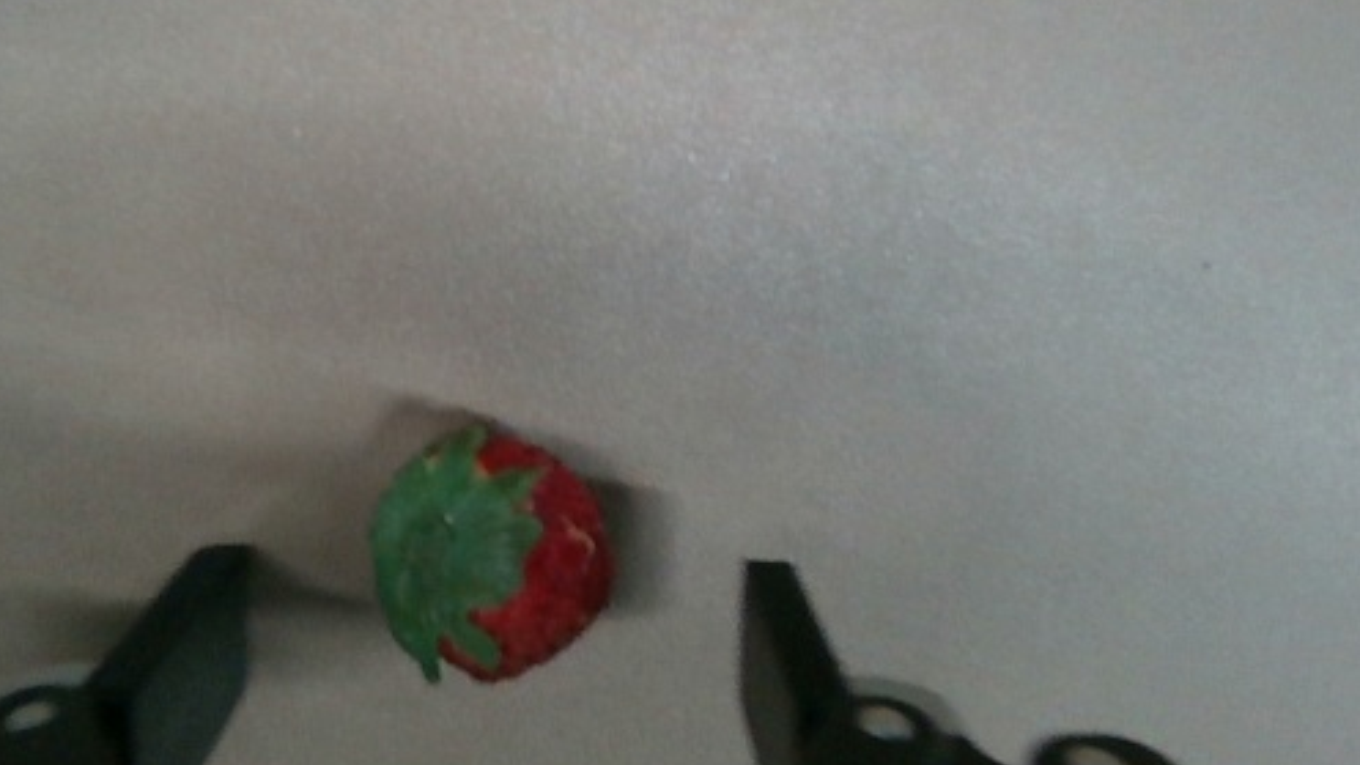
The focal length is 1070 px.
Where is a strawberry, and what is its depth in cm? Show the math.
Location: (489, 547)
Opposite edges: (433, 446), (541, 662)
Size in pixels = sqrt((541 - 433)**2 + (662 - 446)**2) = 241 px
Actual size ~ 3.3 cm
Distance = focal length * actual size / size in pixels = 1070 * 3.3 / 241 = 14.7 cm
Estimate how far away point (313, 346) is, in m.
0.14
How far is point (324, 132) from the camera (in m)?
0.14
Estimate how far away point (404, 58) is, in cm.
13.9
